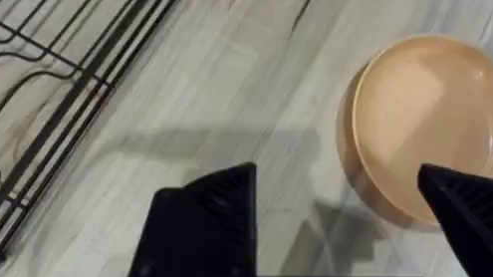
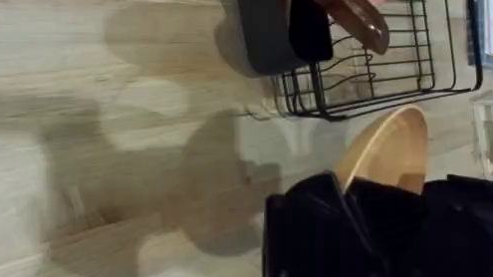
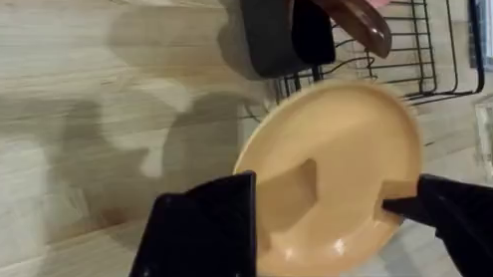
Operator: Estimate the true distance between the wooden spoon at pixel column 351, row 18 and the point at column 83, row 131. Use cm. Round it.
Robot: 27 cm
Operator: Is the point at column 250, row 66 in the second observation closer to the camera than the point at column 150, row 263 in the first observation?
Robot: no
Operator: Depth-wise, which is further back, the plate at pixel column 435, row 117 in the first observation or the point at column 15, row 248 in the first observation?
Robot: the plate at pixel column 435, row 117 in the first observation
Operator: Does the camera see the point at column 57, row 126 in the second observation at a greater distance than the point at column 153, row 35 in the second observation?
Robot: no
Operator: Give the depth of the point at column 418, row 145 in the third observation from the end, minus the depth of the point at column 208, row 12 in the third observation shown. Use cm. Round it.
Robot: -11 cm
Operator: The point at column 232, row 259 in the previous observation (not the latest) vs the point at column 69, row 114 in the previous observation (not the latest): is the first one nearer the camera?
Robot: no
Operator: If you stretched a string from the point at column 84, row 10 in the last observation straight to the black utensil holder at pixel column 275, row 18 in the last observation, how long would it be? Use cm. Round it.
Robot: 19 cm
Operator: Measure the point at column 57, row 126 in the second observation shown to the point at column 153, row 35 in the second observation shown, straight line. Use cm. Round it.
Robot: 14 cm
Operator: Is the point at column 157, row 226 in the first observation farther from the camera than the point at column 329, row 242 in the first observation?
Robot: no
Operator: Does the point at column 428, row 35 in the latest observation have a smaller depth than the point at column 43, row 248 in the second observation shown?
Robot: no
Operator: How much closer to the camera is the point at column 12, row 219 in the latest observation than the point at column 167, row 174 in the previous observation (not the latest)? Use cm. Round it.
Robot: 8 cm
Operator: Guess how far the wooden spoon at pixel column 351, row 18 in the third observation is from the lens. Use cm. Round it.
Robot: 27 cm
